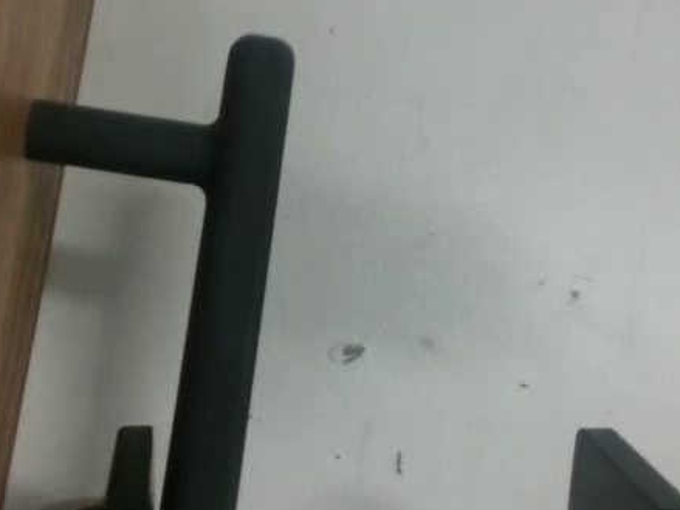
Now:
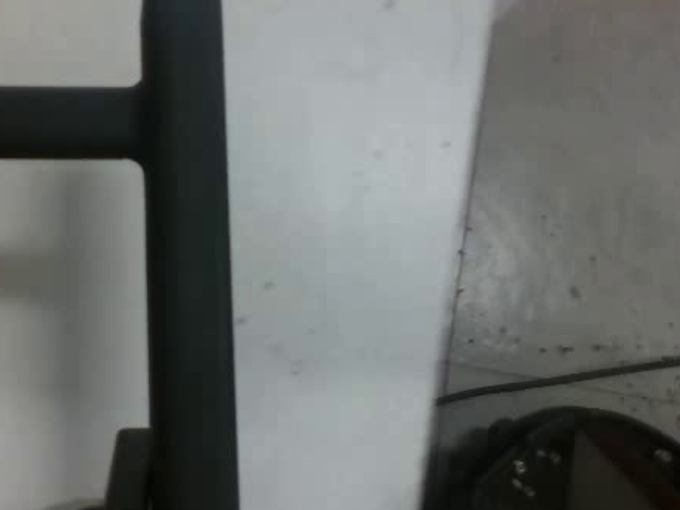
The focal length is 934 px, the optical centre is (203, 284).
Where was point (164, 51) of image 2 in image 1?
moved
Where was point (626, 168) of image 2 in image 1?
out of view
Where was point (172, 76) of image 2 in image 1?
moved
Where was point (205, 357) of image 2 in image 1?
moved
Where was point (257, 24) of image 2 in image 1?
out of view
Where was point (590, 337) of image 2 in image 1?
out of view
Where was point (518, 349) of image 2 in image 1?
out of view
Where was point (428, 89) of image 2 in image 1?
out of view
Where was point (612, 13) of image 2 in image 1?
out of view
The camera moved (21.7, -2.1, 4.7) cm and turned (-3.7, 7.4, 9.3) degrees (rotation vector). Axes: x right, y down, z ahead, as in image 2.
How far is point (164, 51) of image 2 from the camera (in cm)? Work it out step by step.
Same point in image 1: it moved, so can't triangulate
Depth by eye ≈ 14.2 cm
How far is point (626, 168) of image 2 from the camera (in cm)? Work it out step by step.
Same point in image 1: out of view, so can't triangulate
Depth by eye ≈ 85.7 cm
